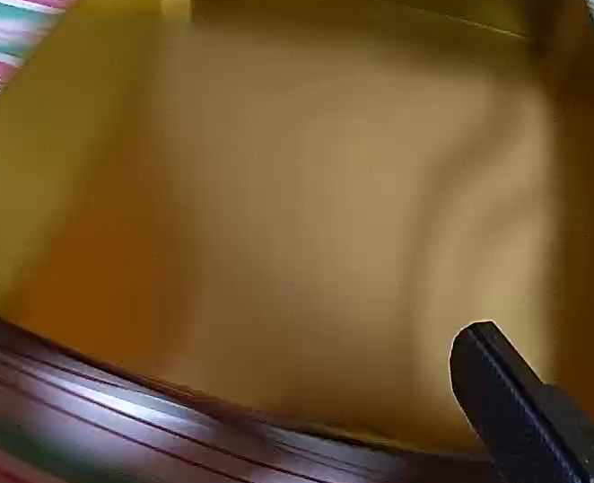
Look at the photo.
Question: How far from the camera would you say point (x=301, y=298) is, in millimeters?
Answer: Around 215 mm

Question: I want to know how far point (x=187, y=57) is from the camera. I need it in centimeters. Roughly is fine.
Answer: Around 28 cm

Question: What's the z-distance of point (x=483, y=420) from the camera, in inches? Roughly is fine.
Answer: Around 4 in

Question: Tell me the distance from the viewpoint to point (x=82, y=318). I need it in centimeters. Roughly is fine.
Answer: Around 20 cm

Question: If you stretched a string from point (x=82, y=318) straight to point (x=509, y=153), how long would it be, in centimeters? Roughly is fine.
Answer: Around 22 cm

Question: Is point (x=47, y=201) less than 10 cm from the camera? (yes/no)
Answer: No

